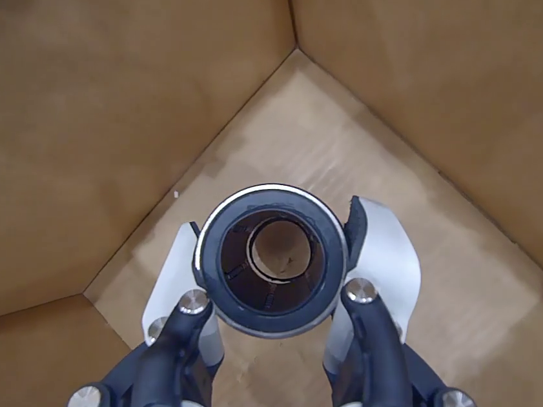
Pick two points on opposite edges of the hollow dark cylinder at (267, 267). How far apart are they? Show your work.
True size: about 4.9 cm
Endpoints: (247, 333), (293, 187)
Size in pixels = sqrt((293 - 247)^2 + (333 - 187)^2) = 153 px
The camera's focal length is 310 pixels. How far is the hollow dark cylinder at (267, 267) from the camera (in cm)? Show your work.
Distance = focal length * true size / size in pixels = 310 * 4.9 / 153 = 9.9 cm
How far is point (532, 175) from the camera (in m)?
0.11
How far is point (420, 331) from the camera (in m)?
0.18
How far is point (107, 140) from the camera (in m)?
0.12
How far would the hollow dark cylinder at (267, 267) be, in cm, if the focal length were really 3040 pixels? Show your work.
Distance = focal length * true size / size in pixels = 3040 * 4.9 / 153 = 97.4 cm
